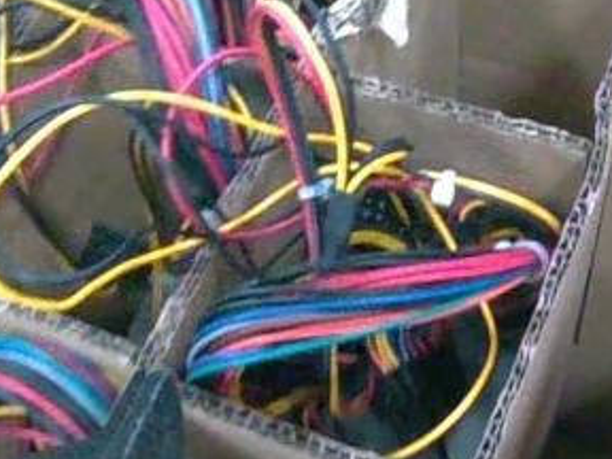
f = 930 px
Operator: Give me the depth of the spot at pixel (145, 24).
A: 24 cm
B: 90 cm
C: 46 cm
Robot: A
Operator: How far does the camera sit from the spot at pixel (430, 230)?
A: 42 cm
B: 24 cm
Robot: B
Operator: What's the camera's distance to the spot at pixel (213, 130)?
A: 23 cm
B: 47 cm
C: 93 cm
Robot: A
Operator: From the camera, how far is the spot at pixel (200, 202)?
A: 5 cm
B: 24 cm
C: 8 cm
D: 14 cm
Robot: B
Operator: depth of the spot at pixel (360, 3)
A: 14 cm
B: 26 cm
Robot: B
